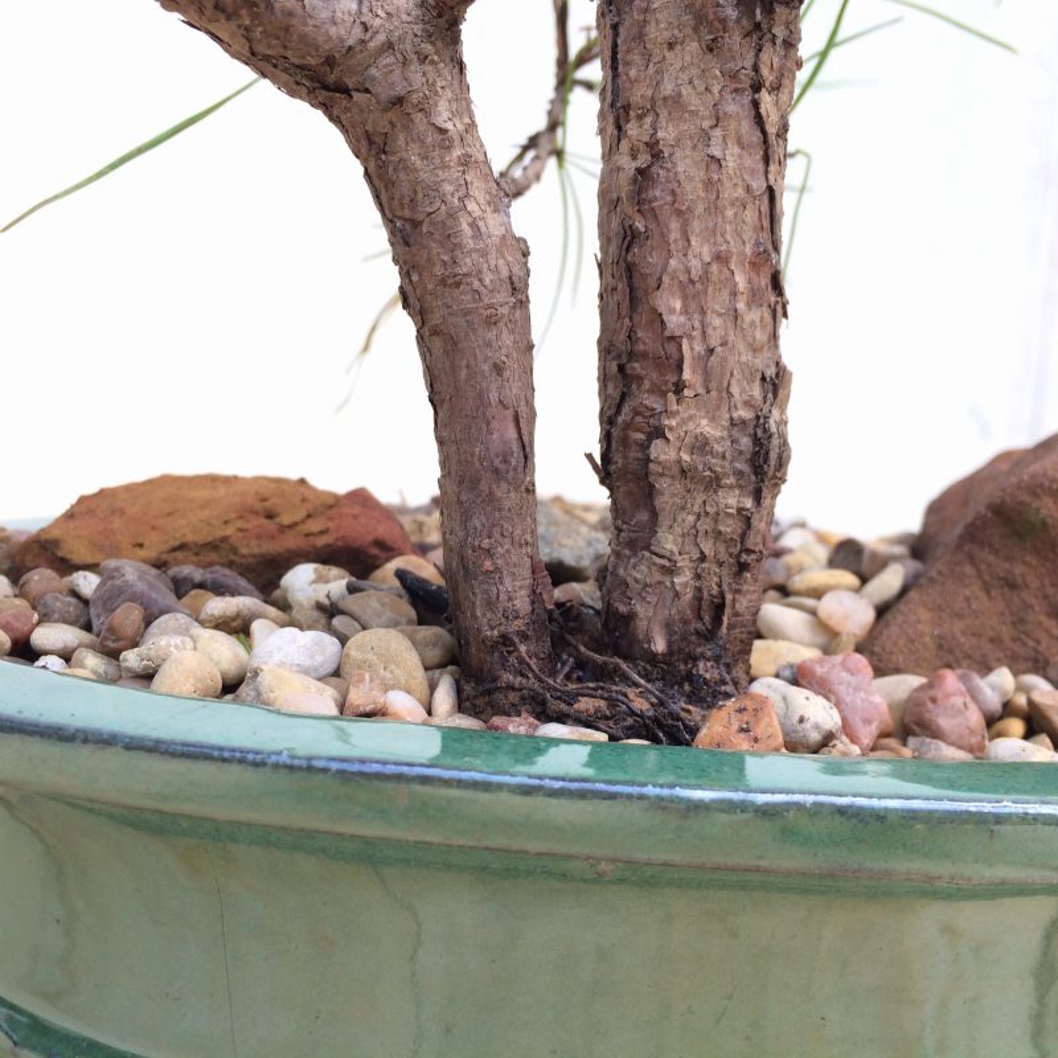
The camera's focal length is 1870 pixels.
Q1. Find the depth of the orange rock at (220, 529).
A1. 0.423 metres

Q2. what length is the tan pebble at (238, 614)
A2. 0.019 metres

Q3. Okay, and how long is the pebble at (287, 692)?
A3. 0.018 metres

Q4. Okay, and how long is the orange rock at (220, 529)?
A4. 0.088 metres

